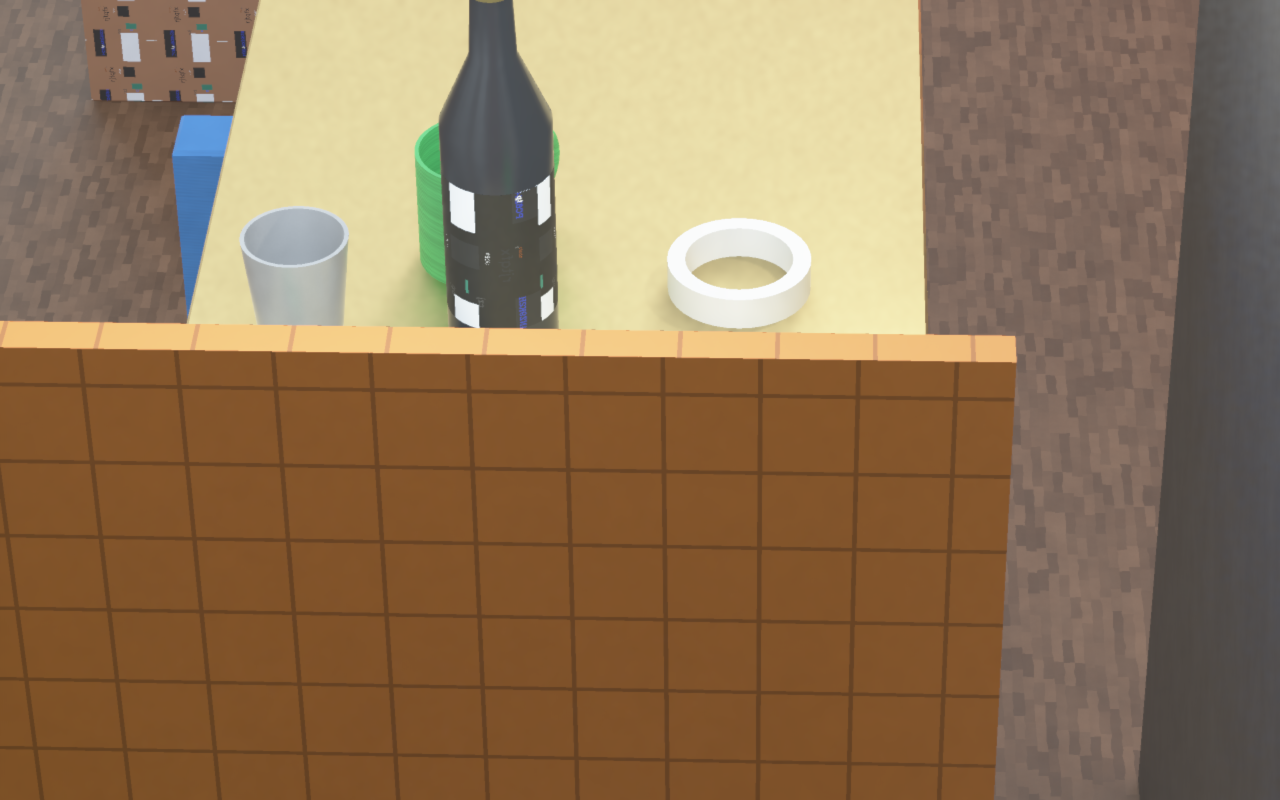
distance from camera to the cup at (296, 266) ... 2.74 metres
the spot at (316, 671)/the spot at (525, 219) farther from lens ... the spot at (525, 219)
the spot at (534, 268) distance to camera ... 2.78 metres
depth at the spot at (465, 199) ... 2.75 metres
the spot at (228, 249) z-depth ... 2.96 metres
